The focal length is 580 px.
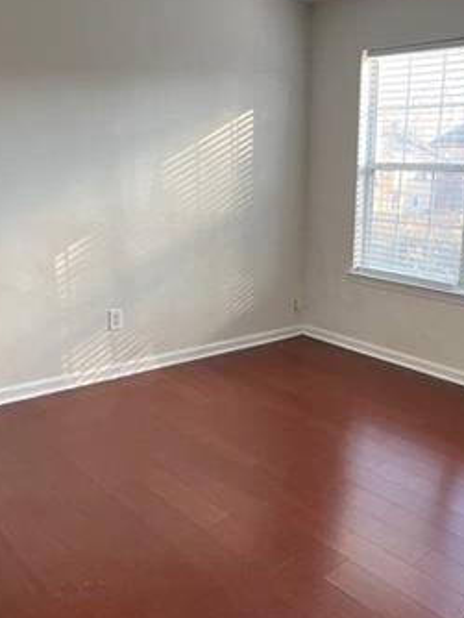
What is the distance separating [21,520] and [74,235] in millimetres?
1696

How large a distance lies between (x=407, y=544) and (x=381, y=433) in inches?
36.1

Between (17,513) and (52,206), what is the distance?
170 centimetres

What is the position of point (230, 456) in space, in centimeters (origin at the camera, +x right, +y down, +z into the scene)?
(1, 68, 269)

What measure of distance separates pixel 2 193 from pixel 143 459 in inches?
61.4

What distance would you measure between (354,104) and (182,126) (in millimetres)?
1182

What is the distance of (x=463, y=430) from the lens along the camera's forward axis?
9.39ft

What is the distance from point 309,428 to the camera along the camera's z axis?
2958mm

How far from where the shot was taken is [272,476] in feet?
8.19

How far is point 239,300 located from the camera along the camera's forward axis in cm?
426

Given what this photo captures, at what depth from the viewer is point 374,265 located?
409 centimetres

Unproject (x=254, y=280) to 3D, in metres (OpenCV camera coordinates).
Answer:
(0.20, -0.19, 4.31)

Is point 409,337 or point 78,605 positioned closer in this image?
point 78,605

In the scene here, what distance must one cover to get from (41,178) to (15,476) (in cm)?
157

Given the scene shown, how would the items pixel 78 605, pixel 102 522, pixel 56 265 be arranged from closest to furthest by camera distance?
1. pixel 78 605
2. pixel 102 522
3. pixel 56 265

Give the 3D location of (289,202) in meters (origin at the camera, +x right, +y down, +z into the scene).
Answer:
(0.46, -0.78, 4.40)

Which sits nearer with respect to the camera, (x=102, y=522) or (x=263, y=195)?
(x=102, y=522)

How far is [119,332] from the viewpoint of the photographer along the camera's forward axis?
3755 millimetres

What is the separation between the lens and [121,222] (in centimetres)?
364

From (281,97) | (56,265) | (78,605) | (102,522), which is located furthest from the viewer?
(281,97)

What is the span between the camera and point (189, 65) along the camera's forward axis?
3.74m

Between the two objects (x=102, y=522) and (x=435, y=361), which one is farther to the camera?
(x=435, y=361)

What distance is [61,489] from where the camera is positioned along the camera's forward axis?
2.49 metres
